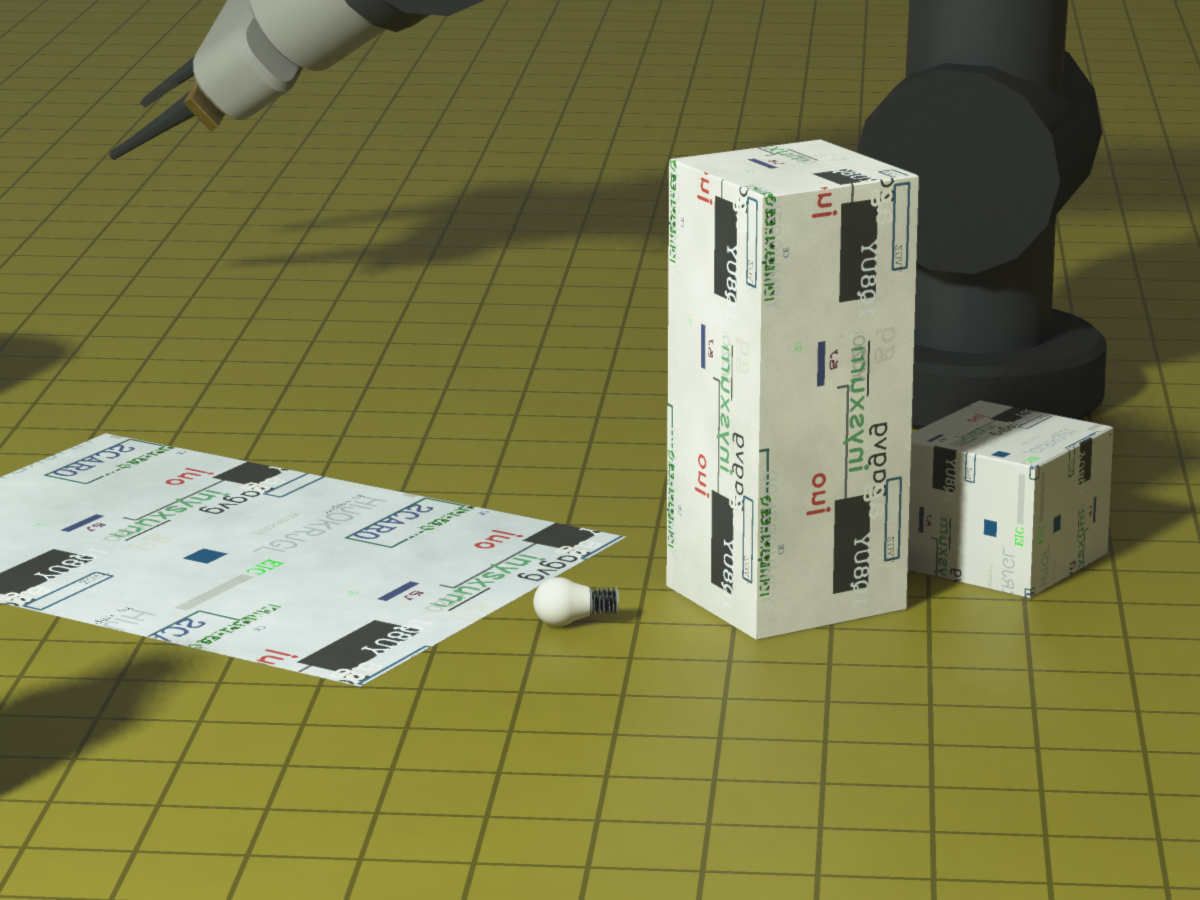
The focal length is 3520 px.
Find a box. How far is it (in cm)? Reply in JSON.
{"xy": [790, 385], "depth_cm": 143.5}
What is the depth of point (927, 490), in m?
1.526
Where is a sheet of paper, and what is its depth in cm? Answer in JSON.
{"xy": [263, 557], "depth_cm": 155.9}
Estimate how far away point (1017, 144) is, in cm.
168.4
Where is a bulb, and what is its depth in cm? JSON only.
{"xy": [571, 601], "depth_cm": 146.8}
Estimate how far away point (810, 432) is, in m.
1.446
